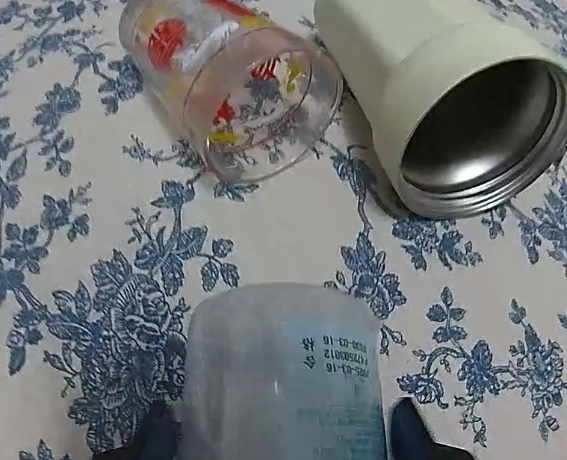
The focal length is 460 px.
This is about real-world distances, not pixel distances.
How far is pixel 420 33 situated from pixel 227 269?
119 mm

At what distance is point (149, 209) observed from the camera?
18.5cm

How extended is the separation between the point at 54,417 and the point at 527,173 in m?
0.226

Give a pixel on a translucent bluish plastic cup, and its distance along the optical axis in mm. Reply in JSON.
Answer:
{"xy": [285, 450], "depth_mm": 90}

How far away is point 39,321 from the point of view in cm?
15.0

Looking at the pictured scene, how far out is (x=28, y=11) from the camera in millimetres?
266

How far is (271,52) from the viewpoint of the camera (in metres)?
0.158

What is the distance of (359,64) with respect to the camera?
0.194 metres

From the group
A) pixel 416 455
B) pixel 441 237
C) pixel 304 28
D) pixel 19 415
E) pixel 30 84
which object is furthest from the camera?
pixel 304 28

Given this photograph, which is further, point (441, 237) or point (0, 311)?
point (441, 237)

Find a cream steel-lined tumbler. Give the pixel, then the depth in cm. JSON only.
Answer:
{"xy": [450, 84], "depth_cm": 14.1}

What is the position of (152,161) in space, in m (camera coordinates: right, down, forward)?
(-0.058, -0.032, 0.200)

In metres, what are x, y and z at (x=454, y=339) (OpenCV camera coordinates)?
(0.069, 0.043, 0.172)

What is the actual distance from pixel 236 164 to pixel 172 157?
30mm

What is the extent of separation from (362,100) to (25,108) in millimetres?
171

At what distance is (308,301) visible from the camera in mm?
112

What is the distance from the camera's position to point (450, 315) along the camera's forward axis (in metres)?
0.178

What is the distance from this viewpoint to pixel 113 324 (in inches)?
6.11

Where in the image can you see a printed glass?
(233, 77)

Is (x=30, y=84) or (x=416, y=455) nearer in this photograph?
(x=416, y=455)
